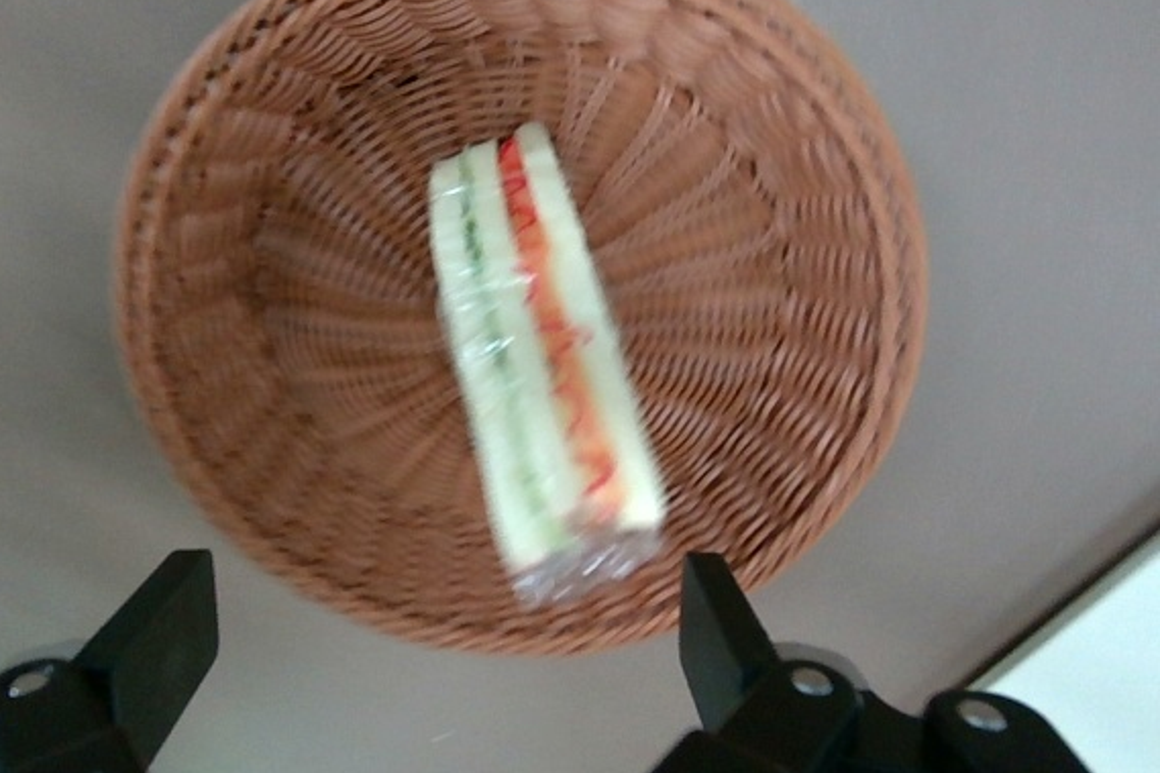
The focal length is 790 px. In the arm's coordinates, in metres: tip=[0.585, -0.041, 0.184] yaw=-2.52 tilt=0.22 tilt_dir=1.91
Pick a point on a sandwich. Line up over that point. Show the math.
Sandwich: pixel (537, 362)
Going straight down, the gripper lands at: (489, 374)
Offset right in the image ~ 0.015 m
Offset up in the image ~ 0.004 m
Image right, in the arm's axes = (cos(yaw), sin(yaw)) = (cos(-2.52), sin(-2.52)) = (-0.813, -0.582)
Image up, in the arm's axes = (-sin(yaw), cos(yaw)) = (0.582, -0.813)
Move = offset right * image right + offset up * image up = 0.015 * (-0.813, -0.582) + 0.004 * (0.582, -0.813) = (-0.010, -0.012) m
Goal = tip + move = (0.585, -0.041) + (-0.010, -0.012) = (0.575, -0.053) m
Length of the move = sqrt((-0.010)**2 + (-0.012)**2) = 0.016 m
Lined up to begin with (within 0.02 m)? 0.016 < 0.02, so yes
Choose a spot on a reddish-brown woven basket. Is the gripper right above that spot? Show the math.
Reddish-brown woven basket: pixel (243, 423)
Going straight down, the gripper lands at: (489, 374)
Offset right in the image ~ -0.109 m
Offset up in the image ~ -0.055 m
Image right, in the arm's axes = (cos(yaw), sin(yaw)) = (cos(-2.52), sin(-2.52)) = (-0.813, -0.582)
Image up, in the arm's axes = (-sin(yaw), cos(yaw)) = (0.582, -0.813)
Move = offset right * image right + offset up * image up = -0.109 * (-0.813, -0.582) + (-0.055) * (0.582, -0.813) = (0.057, 0.108) m
Goal = tip + move = (0.585, -0.041) + (0.057, 0.108) = (0.642, 0.067) m
Length of the move = sqrt(0.057**2 + 0.108**2) = 0.122 m
Lined up (within 0.02 m)? 0.122 >= 0.02, so no
